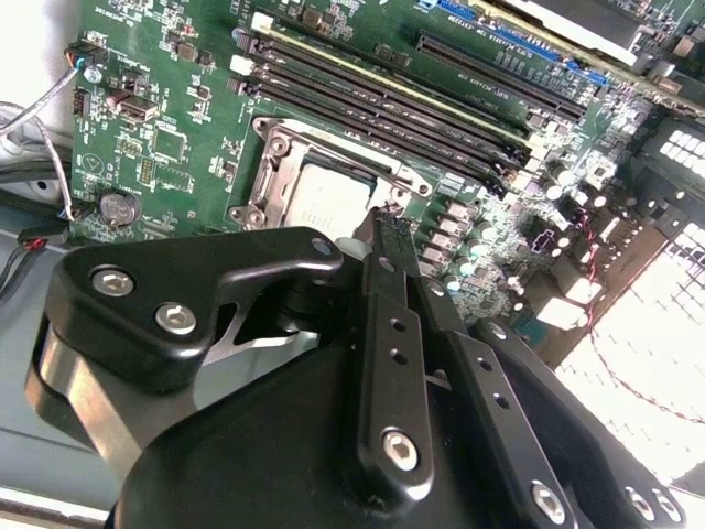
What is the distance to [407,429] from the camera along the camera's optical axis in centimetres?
6.7

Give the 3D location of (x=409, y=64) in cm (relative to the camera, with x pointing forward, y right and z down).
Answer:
(21.1, 2.8, -9.6)

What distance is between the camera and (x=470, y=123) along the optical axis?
8.70 inches

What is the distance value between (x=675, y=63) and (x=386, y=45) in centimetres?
13.7

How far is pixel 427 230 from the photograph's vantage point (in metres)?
0.260

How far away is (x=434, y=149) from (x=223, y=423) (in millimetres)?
196

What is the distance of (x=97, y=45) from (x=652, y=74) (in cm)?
24.4

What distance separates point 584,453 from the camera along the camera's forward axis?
8.8 cm

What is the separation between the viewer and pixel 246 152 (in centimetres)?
23.9

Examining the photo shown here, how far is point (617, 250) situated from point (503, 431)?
21.3 centimetres

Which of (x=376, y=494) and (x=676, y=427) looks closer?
(x=376, y=494)

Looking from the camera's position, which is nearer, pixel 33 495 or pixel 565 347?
pixel 33 495

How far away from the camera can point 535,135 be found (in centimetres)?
21.0

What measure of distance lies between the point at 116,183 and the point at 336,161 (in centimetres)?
13.1

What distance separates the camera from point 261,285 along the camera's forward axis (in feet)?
0.320

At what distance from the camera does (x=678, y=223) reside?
21.5cm

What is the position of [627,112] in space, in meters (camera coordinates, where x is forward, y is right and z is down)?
(0.219, 0.140, -0.076)

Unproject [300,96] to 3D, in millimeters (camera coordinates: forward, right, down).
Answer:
(219, -26, -83)

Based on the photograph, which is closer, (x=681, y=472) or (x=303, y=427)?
(x=303, y=427)

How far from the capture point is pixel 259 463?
0.060 metres

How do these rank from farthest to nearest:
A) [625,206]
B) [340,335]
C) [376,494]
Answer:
[625,206] > [340,335] > [376,494]

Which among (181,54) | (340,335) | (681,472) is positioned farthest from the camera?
(181,54)

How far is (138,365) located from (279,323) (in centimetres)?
4.4
